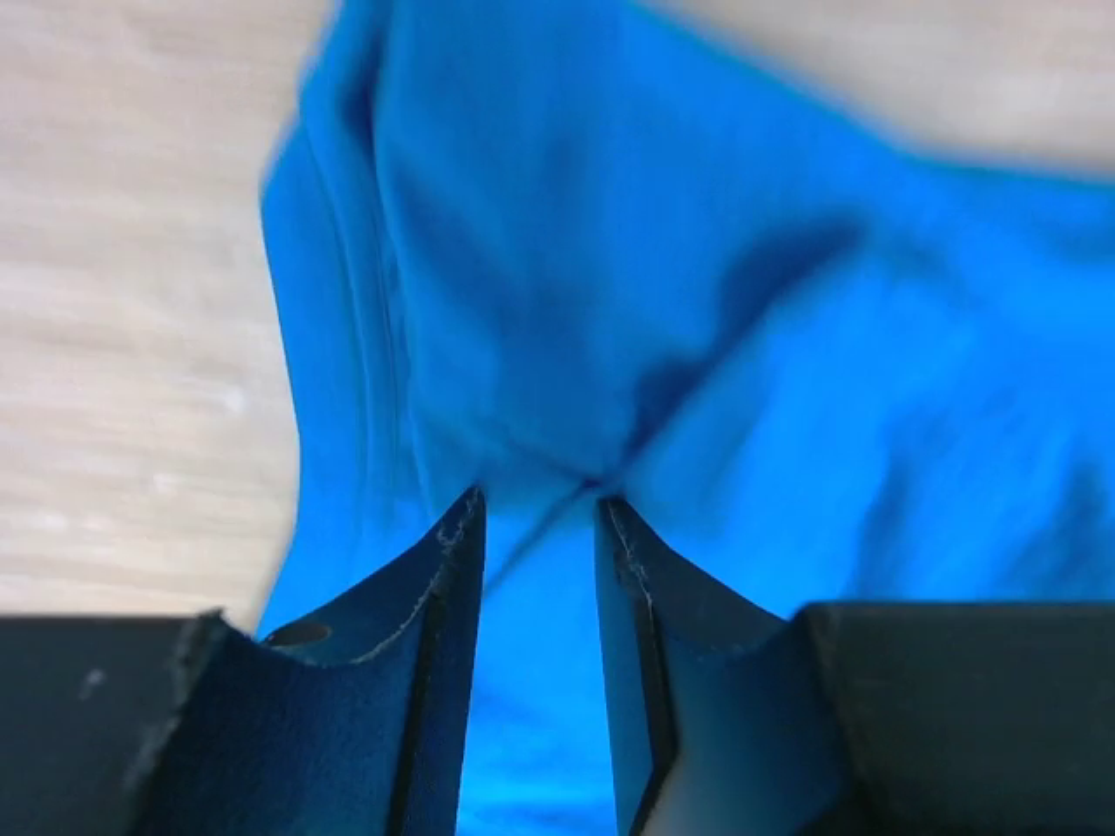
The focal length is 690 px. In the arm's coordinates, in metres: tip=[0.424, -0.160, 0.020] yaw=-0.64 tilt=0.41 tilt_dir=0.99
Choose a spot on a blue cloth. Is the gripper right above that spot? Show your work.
Blue cloth: at (586, 260)
Spot straight below the gripper: (544, 489)
Error right in the picture ≈ 0.008 m
Error up in the picture ≈ 0.052 m
Picture right, in the arm's axes = (cos(yaw), sin(yaw)) = (cos(-0.64), sin(-0.64)) = (0.802, -0.597)
Picture up, in the arm's axes = (-sin(yaw), cos(yaw)) = (0.597, 0.802)
Move = error right · picture right + error up · picture up = 0.008 · (0.802, -0.597) + 0.052 · (0.597, 0.802) = (0.037, 0.037) m
Goal = tip + move = (0.424, -0.160) + (0.037, 0.037) = (0.461, -0.123) m
Length of the move = √(0.037² + 0.037²) = 0.052 m
Lined up (within 0.02 m)? 0.052 ≥ 0.02, so no
